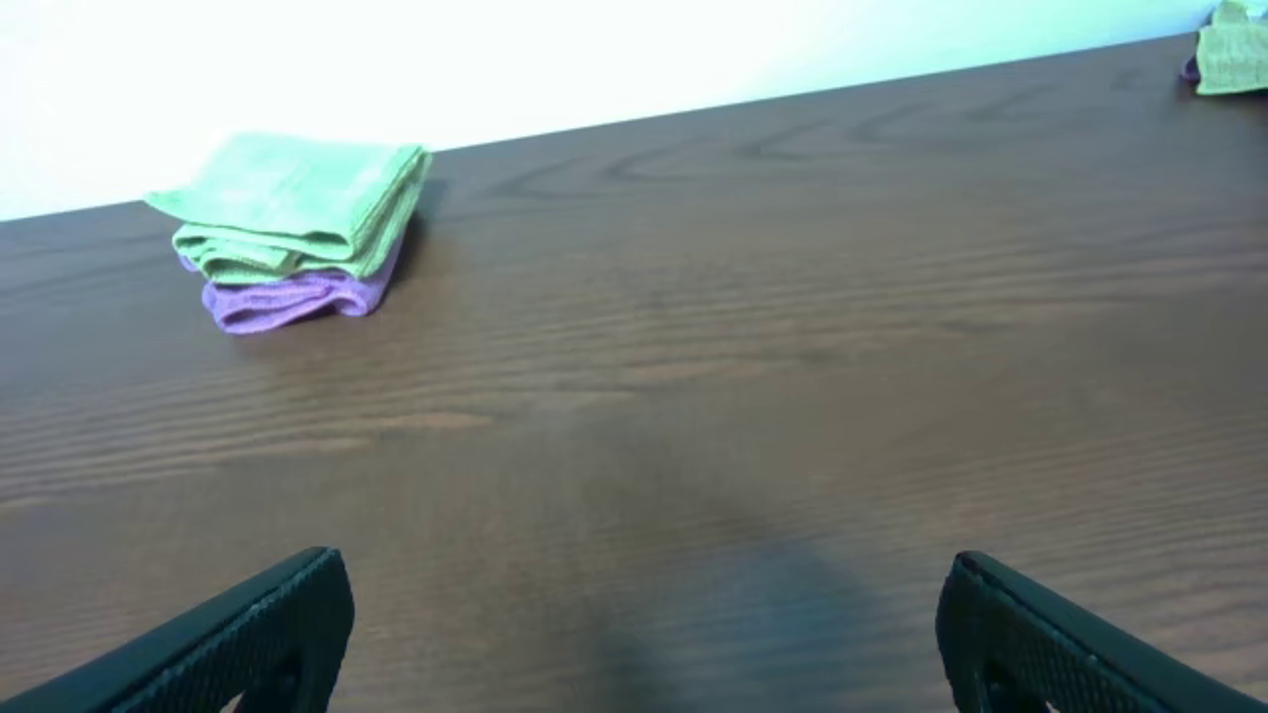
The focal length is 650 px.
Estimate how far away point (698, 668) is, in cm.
22.5
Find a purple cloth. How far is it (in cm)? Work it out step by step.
Position in the image: (252, 307)
Opposite edges: (212, 315), (390, 275)
Apparent size = √((390 - 212)² + (315 - 275)²) = 182 px
Real size ≈ 11.1 cm
Distance = focal length × real size / apparent size = 650 × 11.1 / 182 = 39.6 cm
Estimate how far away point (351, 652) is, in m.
0.242
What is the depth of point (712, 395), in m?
0.322
